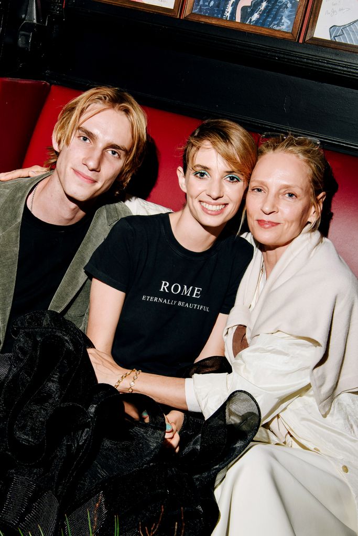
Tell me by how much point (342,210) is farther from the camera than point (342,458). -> 0.38 m
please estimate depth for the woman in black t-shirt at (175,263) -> 1.87 m
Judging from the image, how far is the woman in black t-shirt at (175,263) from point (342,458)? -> 0.62 m
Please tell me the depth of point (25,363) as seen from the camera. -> 1.59 m
